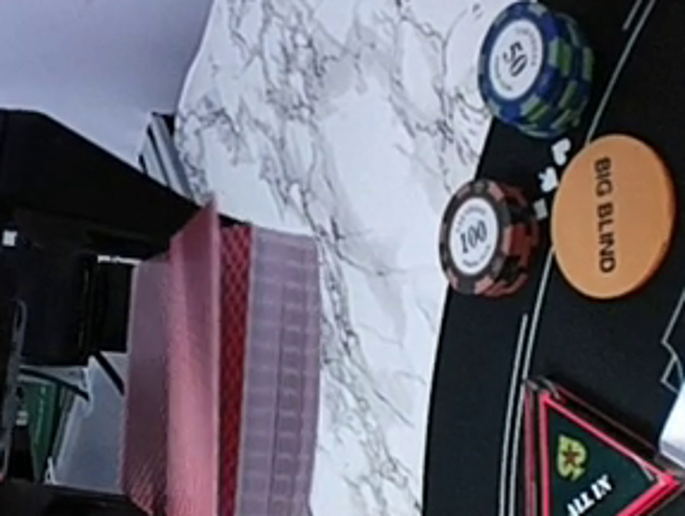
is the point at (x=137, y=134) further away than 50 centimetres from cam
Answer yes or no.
Yes

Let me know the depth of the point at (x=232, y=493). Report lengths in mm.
Around 141 millimetres

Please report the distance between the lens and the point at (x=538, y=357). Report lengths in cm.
Around 26.8 centimetres

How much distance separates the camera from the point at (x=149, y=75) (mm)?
Around 705 millimetres

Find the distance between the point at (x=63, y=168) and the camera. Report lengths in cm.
Around 16.6 centimetres

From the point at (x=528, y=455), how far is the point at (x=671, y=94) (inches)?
Around 4.7 inches

